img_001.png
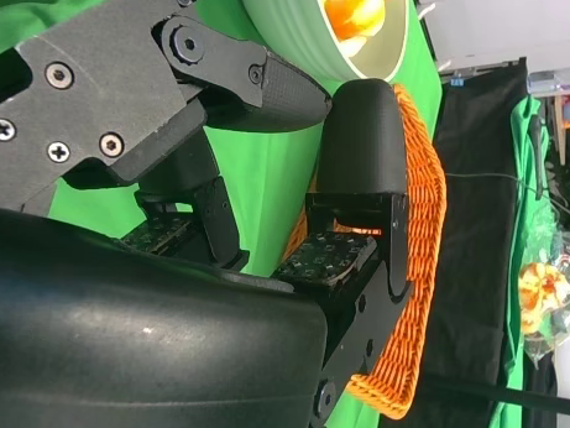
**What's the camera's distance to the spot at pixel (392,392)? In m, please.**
0.445 metres

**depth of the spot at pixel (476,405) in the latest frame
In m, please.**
0.793 metres

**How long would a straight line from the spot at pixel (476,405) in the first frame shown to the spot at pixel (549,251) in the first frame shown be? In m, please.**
0.355 metres

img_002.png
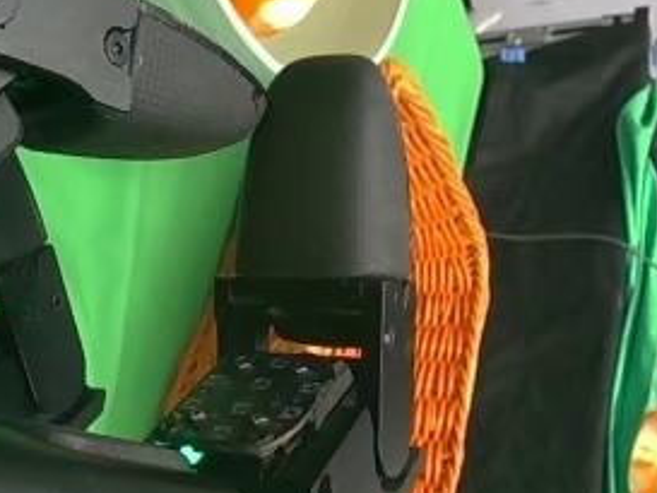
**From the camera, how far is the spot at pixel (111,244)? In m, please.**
0.393 metres

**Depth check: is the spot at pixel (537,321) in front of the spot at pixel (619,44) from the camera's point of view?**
yes

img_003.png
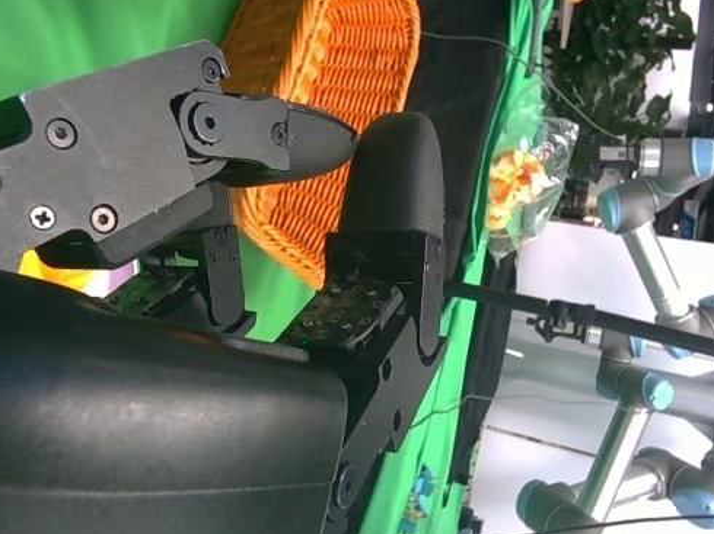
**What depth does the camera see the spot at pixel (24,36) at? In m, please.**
0.261 metres

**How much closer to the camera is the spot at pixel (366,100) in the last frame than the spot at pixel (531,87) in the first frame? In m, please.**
0.641 metres

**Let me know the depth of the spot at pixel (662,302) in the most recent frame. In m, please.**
1.463 metres

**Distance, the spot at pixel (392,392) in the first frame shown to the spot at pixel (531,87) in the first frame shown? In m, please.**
1.017 metres

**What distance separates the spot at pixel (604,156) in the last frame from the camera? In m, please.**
1.109 metres

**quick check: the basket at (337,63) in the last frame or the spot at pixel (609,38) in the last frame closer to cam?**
the basket at (337,63) in the last frame

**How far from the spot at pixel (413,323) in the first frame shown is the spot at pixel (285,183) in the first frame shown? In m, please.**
0.204 metres

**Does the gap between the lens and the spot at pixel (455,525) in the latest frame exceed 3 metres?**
no

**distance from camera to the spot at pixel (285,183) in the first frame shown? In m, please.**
0.442 metres

